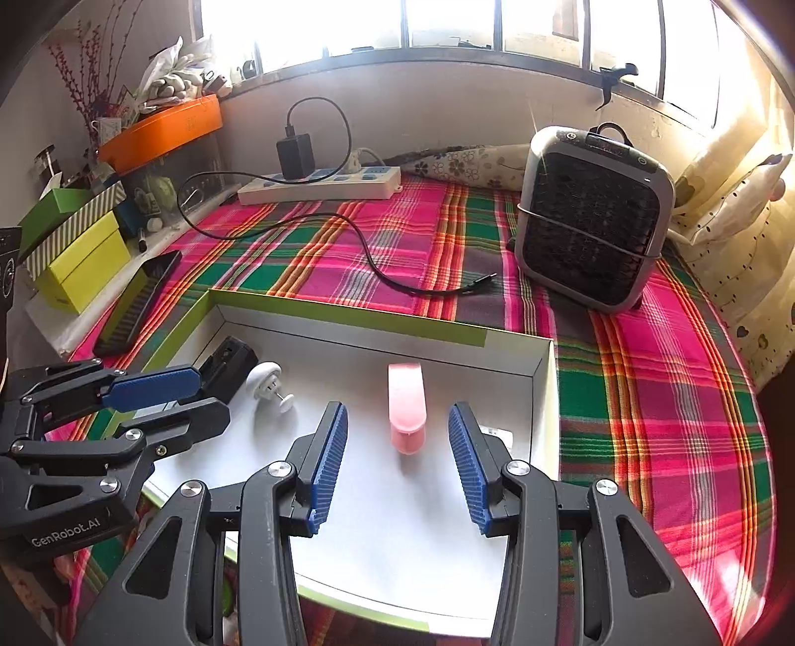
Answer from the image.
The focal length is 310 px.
If the robot kept only the right half of the image, would the grey fan heater still be visible? Answer: Yes
If objects were handed over in order from the top of the image to the bottom, which of the pink clip or the grey fan heater would be handed over last? Answer: The pink clip
Approaching the pink clip to sweep it apart from the grey fan heater: come at it from the right or left, in camera terms? Answer: Right
